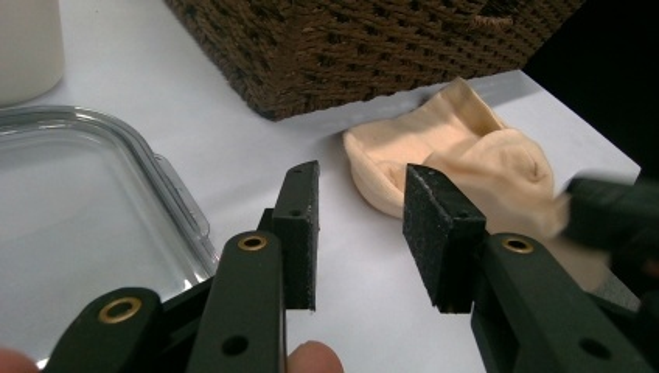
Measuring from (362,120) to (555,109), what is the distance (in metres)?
0.287

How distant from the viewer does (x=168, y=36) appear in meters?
0.195

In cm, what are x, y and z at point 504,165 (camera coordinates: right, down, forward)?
(7.8, -0.9, 15.0)

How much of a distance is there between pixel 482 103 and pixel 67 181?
25.0 cm

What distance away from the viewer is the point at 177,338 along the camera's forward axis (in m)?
0.062

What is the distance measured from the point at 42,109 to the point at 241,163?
0.260 ft

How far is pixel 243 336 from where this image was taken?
0.161 feet

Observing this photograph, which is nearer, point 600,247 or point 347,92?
point 600,247

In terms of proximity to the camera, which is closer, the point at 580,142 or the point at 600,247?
the point at 600,247

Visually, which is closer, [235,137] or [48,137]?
[48,137]

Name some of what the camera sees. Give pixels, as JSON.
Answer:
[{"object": "sock", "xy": [467, 156]}]

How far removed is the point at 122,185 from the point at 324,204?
8.5 centimetres

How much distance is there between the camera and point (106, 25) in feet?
0.593

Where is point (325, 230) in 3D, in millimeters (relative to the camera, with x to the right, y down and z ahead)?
(-2, 20, 155)

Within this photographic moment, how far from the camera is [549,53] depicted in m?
0.418

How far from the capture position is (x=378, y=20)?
17.7 centimetres

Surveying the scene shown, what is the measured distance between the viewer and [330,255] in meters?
0.147

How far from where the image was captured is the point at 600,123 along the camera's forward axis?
1.352 feet
